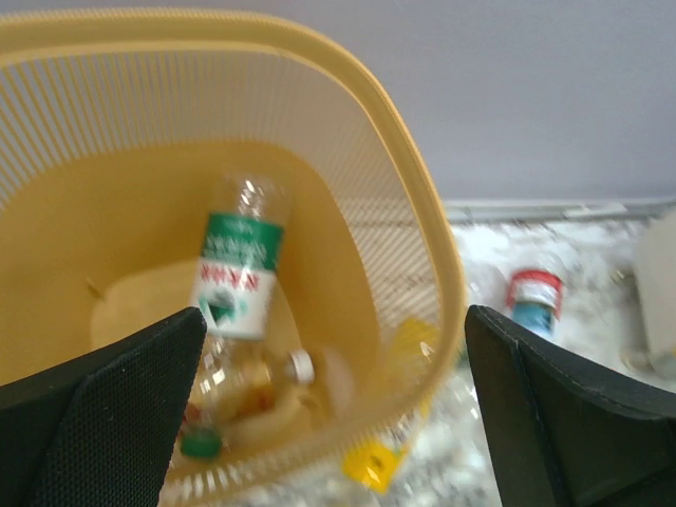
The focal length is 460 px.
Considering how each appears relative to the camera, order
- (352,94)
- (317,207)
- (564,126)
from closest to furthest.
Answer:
1. (352,94)
2. (317,207)
3. (564,126)

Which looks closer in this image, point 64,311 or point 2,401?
point 2,401

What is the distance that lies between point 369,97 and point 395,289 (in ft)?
0.386

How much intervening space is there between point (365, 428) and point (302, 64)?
0.216m

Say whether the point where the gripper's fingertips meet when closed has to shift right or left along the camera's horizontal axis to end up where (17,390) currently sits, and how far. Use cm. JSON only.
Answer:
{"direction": "left", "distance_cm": 5.6}

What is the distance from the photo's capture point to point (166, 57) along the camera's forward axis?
26.9 centimetres

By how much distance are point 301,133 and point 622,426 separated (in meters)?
0.301

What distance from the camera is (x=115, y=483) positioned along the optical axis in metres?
0.095

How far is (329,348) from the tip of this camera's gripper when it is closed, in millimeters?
264

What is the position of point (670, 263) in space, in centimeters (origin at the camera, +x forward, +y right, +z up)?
(53.1, 40.0, -1.2)

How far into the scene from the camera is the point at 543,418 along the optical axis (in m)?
0.091

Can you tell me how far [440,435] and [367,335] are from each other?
242 mm

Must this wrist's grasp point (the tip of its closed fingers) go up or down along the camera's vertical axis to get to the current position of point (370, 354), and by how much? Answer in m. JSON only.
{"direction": "down", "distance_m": 0.050}

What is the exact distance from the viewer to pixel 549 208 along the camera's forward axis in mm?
683

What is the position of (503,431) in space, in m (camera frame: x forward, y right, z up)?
(0.114, 0.042, -0.045)

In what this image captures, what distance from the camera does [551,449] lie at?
8.7 cm

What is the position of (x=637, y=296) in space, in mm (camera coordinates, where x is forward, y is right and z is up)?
(652, 441, -63)

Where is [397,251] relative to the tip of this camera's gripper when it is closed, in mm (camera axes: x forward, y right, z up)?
(130, 38, 21)

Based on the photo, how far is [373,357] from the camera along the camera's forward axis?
310 mm

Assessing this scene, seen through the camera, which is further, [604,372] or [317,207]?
[317,207]

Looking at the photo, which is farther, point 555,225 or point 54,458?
point 555,225

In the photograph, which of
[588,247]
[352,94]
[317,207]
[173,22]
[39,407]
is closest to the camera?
[39,407]

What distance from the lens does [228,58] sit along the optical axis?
0.280 metres

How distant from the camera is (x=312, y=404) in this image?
17.86 inches

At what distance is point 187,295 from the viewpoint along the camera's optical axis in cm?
49.2

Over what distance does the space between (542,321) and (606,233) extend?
273 millimetres

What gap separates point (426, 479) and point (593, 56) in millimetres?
446
